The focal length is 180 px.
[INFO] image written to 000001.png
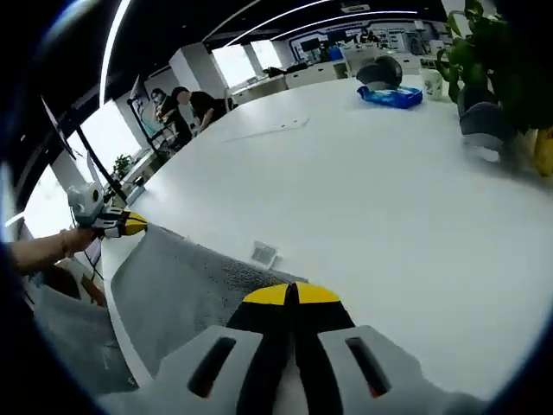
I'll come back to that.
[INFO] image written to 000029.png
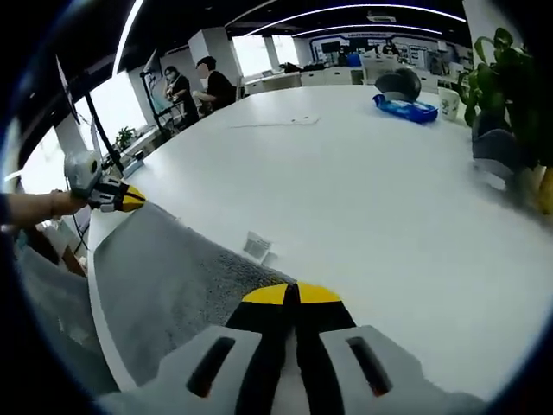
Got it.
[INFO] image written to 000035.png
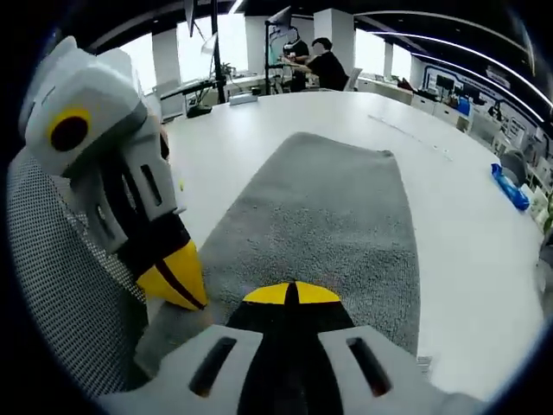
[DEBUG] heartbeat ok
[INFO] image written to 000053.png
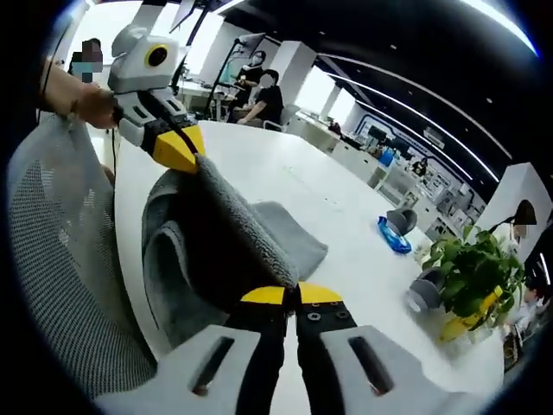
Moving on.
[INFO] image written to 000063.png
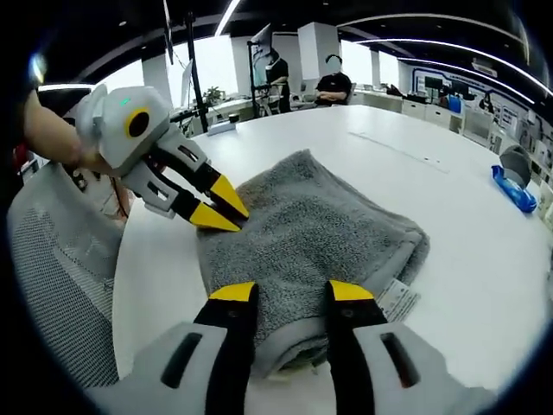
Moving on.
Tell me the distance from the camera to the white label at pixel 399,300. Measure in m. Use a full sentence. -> From the viewpoint of this photo, the white label at pixel 399,300 is 0.096 meters away.
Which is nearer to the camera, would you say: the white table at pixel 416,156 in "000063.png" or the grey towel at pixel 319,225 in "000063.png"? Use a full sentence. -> Comparing how far the white table at pixel 416,156 in "000063.png" and the grey towel at pixel 319,225 in "000063.png" are from the camera, the nearer is the grey towel.
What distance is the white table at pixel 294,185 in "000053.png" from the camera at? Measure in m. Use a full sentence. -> From the lens, the white table at pixel 294,185 in "000053.png" is about 0.588 meters away.
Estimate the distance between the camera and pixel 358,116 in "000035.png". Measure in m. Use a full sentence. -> In camera coordinates, pixel 358,116 in "000035.png" has a depth of 0.464 meters.
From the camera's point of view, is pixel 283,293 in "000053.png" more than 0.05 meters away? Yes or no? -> Yes
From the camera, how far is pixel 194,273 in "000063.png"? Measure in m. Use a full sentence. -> The camera sees pixel 194,273 in "000063.png" at a depth of 0.156 meters.
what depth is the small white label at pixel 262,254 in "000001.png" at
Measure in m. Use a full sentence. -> The distance between the camera and the small white label at pixel 262,254 in "000001.png" comes out to 0.180 meters.
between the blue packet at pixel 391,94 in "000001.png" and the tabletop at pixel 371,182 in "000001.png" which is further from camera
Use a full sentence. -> Of the blue packet at pixel 391,94 in "000001.png" and the tabletop at pixel 371,182 in "000001.png", the one farther from the camera is the blue packet.
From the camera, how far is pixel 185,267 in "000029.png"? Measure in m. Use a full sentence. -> The distance between the camera and pixel 185,267 in "000029.png" comes out to 0.148 meters.
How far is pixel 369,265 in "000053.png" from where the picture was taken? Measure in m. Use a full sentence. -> Measured from the camera, pixel 369,265 in "000053.png" is 0.411 meters away.
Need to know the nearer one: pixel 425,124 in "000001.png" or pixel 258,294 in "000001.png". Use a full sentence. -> Measured from the camera, the closer of pixel 425,124 in "000001.png" and pixel 258,294 in "000001.png" is pixel 258,294 in "000001.png".
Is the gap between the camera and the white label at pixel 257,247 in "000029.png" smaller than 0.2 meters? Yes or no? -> Yes
